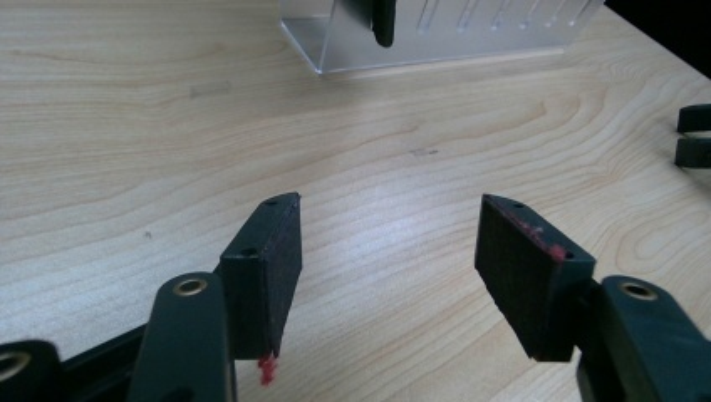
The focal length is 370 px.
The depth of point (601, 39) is 0.42 meters.
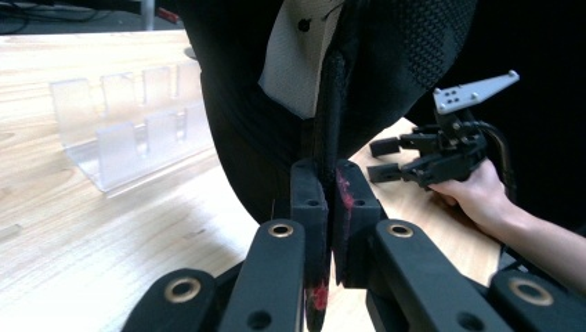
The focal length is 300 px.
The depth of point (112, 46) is 0.42 meters.
